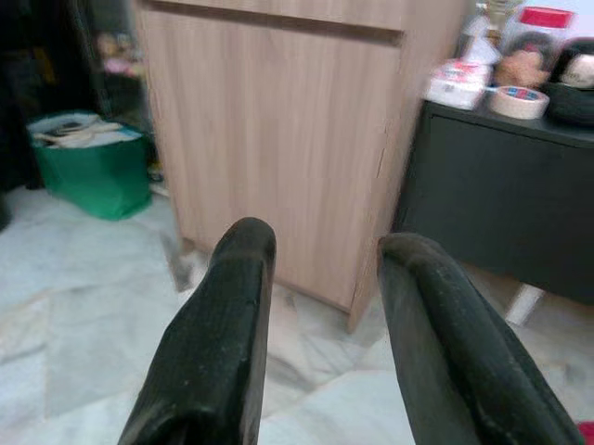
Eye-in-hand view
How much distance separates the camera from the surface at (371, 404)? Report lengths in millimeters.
Depth: 811 millimeters.
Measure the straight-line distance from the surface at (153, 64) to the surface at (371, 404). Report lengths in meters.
0.871 meters
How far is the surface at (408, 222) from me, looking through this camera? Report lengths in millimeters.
Looks like 892 millimeters.
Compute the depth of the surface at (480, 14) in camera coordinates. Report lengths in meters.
Close to 0.876 meters.
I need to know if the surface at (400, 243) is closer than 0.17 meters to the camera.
Yep.
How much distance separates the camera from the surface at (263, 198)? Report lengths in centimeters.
The camera is 85.5 centimeters from the surface at (263, 198).
